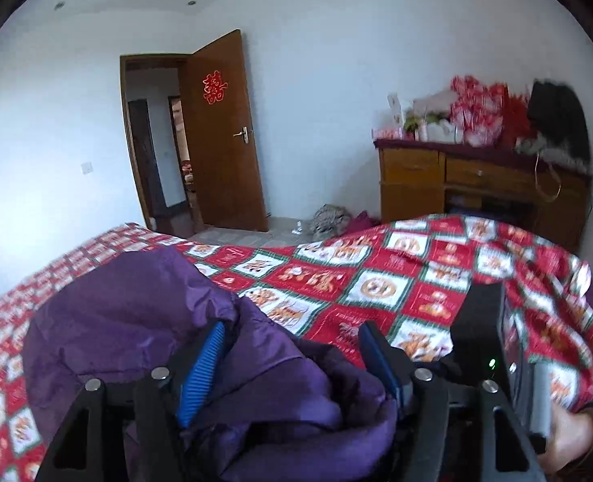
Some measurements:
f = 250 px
<question>Give an estimate of the distance between the red patterned quilt at (385, 288) and the open brown door at (223, 138). [meters]</question>
<answer>~2.28 m</answer>
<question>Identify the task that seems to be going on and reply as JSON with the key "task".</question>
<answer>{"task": "handling a garment on a bed, possibly to fold it"}</answer>
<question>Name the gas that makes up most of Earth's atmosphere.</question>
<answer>Nitrogen</answer>
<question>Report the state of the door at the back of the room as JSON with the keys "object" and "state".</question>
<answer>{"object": "door", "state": "open"}</answer>
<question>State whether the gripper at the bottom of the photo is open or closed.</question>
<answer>Open, with its fingers apart</answer>
